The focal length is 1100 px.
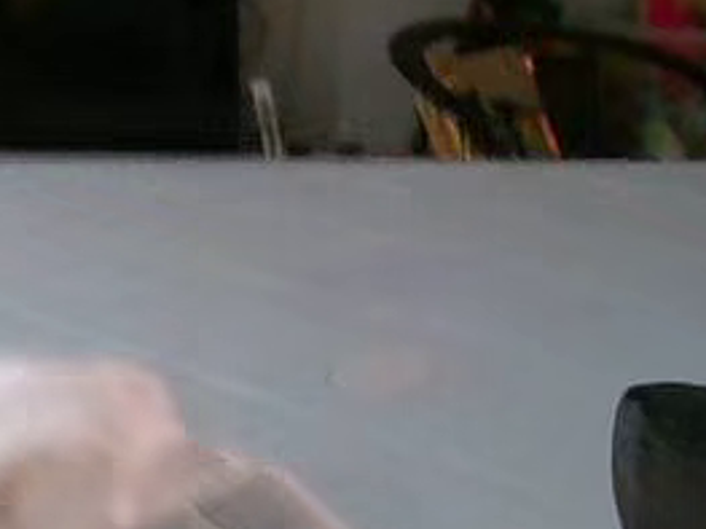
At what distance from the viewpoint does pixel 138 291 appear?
1.691 ft

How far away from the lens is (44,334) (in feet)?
1.49

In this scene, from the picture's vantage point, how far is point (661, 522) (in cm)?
9.9

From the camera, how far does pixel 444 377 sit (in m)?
0.44

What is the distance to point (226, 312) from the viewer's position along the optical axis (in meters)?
0.49

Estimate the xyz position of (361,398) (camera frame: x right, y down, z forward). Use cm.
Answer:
(0.3, 5.2, 41.8)

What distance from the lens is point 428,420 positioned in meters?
0.41

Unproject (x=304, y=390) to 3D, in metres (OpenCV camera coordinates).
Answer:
(-0.019, 0.049, 0.422)

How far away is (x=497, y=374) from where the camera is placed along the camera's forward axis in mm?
451

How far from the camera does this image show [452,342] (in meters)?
0.48

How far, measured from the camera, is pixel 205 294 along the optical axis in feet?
1.70
